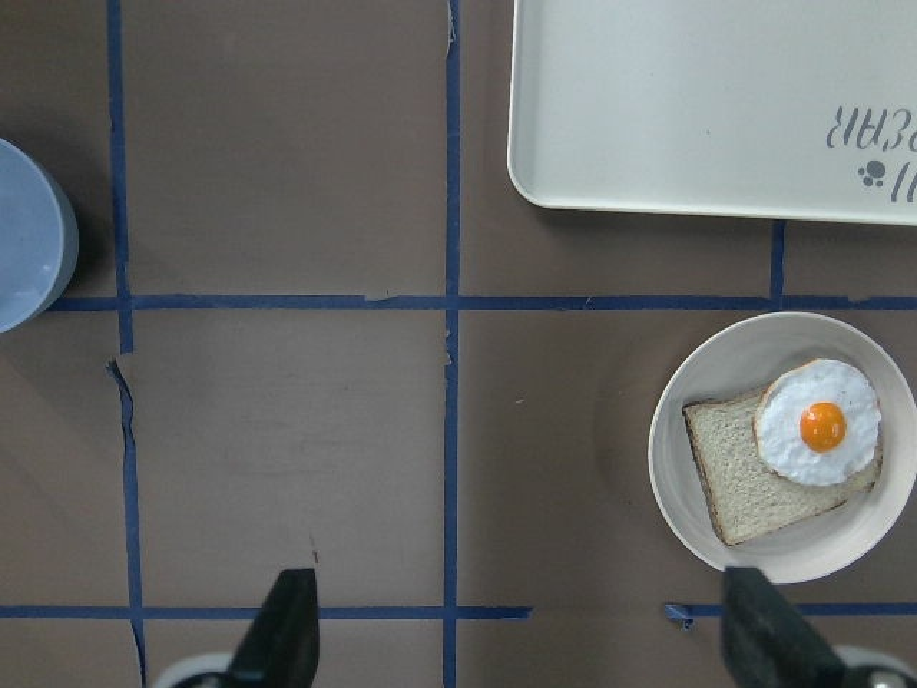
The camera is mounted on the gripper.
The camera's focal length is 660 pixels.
The gripper needs to line up with the plate at (740, 359); what side-to-side move does that take? I need it in centimetres.
18.8 right
Left/right offset of the bread at (752, 502) with respect to the end effector? I need it in centimetres.
19.8 right
How far forward until the jaws are level with the plate at (740, 359)? I need it in centimetres.
33.2
Teleop question: on the wrist feed, do I drive up or down to aim at the plate at (740, 359)?
up
I need the approach-axis distance from the fingertips to the bread at (752, 502). I need it in centimetres.
32.0
